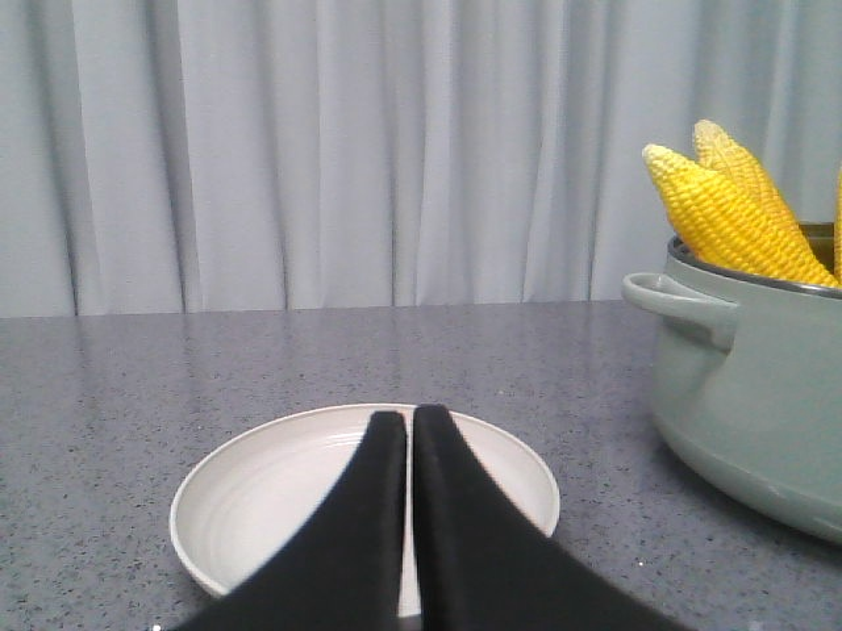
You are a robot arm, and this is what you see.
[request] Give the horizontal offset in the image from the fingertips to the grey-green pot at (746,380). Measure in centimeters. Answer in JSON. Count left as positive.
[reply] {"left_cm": -17.2}
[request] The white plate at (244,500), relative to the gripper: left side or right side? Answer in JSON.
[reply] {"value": "left"}
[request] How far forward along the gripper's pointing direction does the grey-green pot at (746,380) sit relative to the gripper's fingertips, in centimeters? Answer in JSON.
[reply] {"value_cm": 18.6}
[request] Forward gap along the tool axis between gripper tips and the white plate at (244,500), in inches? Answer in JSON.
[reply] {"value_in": 7.7}
